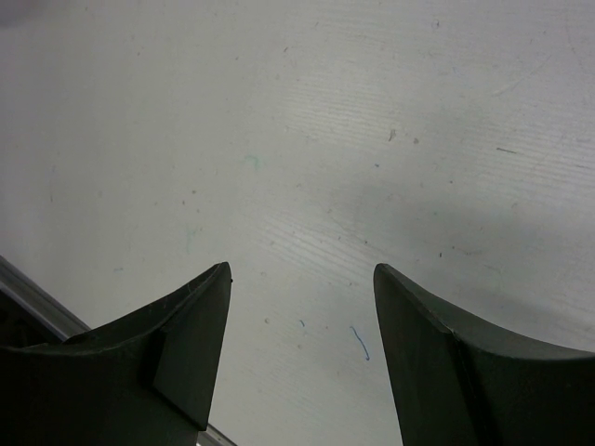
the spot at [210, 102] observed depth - 11.6 in
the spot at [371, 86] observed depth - 9.0 in
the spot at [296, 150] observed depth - 10.1 in
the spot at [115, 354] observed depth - 2.4 in
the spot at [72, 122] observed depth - 15.5 in
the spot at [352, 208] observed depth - 9.4 in
